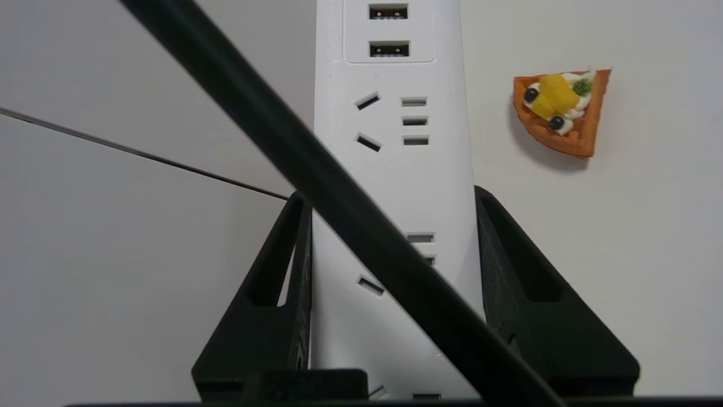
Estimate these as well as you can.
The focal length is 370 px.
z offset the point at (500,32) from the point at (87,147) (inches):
4.5
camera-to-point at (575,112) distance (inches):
13.0
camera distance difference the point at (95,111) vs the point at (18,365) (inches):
2.1
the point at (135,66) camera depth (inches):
14.0
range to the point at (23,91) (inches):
13.0
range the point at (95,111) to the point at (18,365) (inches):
8.7
